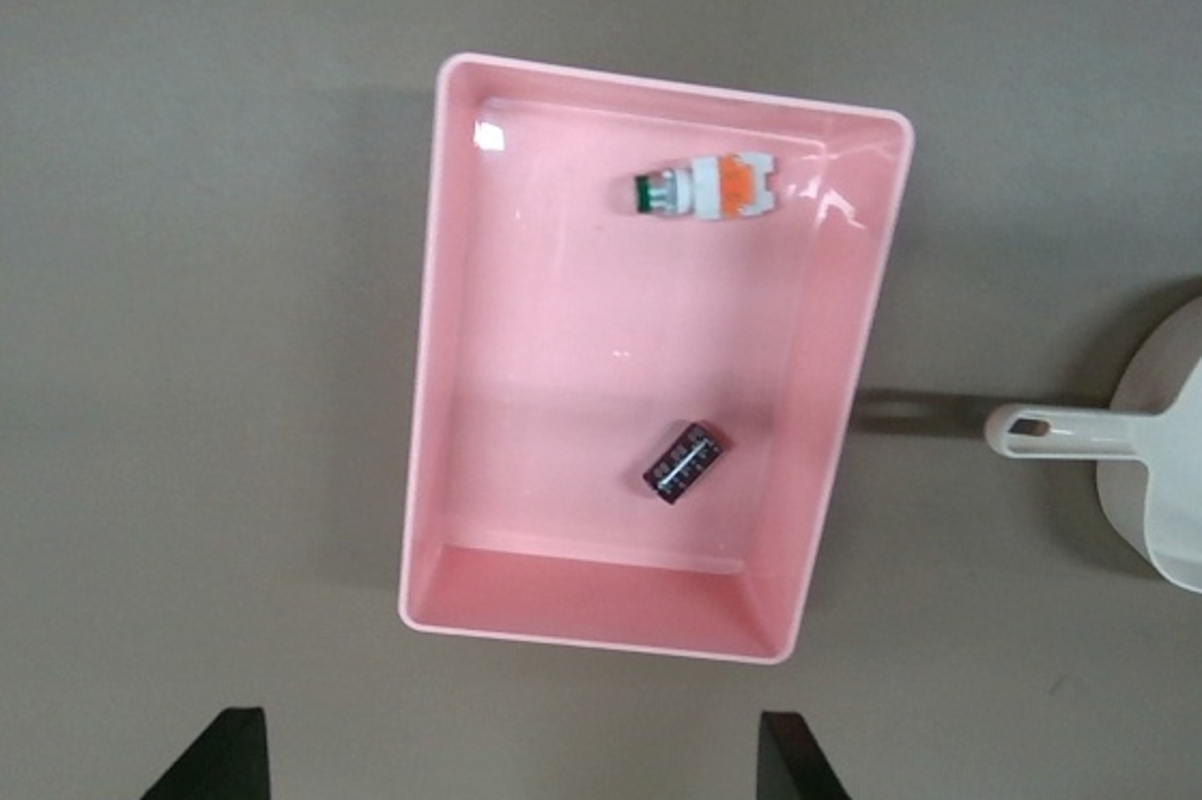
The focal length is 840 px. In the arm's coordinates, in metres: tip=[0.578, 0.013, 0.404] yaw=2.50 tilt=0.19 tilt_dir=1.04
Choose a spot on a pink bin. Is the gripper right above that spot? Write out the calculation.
Pink bin: pixel (590, 323)
Spot straight below the gripper: (536, 374)
Gap right in the picture ≈ 0.036 m
Gap up in the picture ≈ 0.033 m
Picture right, in the arm's axes = (cos(yaw), sin(yaw)) = (cos(2.50), sin(2.50)) = (-0.801, 0.598)
Picture up, in the arm's axes = (-sin(yaw), cos(yaw)) = (-0.598, -0.801)
Move = gap right · picture right + gap up · picture up = 0.036 · (-0.801, 0.598) + 0.033 · (-0.598, -0.801) = (-0.049, -0.005) m
New position = tip + move = (0.578, 0.013) + (-0.049, -0.005) = (0.529, 0.008) m
Distance to move = √((-0.049)² + (-0.005)²) = 0.049 m
Lined up (within 0.02 m)? 0.049 ≥ 0.02, so no
